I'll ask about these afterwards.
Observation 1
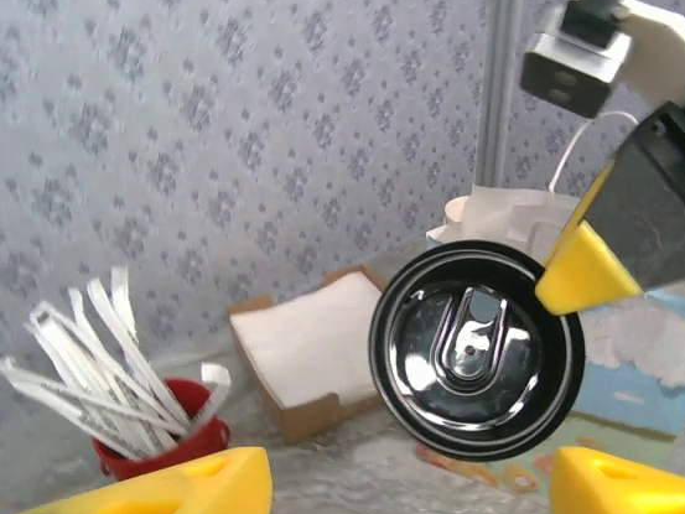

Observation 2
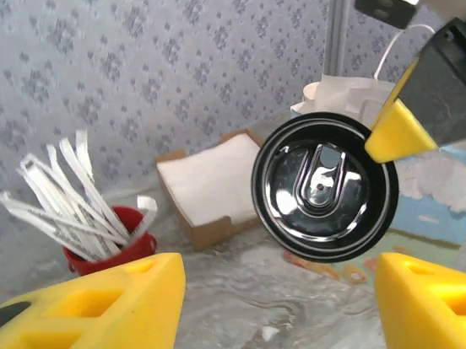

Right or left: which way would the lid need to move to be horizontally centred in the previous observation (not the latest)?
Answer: left
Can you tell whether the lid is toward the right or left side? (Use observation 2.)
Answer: right
